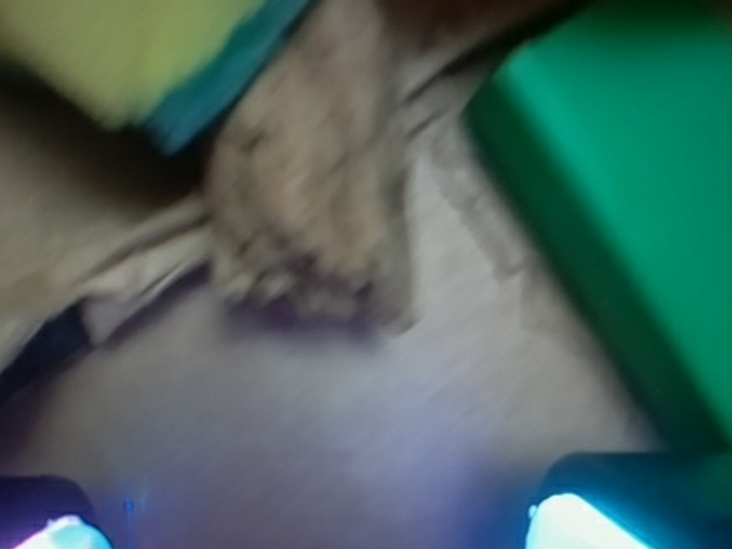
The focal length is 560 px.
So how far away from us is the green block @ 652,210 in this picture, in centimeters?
6.5 centimeters.
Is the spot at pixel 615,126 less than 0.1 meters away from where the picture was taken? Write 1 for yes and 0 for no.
1
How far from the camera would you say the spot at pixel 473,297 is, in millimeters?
77 millimeters.
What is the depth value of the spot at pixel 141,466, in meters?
0.068 meters.
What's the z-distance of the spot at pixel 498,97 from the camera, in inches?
2.7 inches.
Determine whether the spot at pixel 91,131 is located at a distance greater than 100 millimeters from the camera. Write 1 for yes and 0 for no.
0
